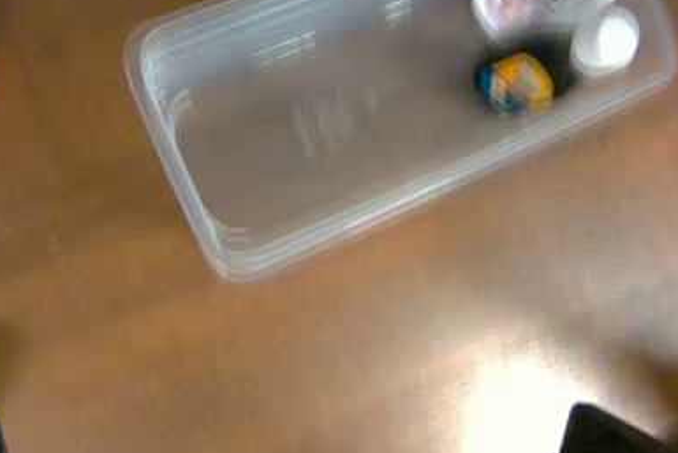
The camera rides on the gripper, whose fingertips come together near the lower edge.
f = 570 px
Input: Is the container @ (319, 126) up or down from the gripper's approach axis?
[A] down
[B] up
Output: [A]
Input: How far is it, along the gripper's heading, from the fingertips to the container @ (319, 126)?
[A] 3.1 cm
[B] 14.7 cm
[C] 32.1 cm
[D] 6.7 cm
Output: [C]
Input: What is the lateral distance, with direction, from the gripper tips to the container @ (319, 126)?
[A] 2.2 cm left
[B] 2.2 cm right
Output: [B]
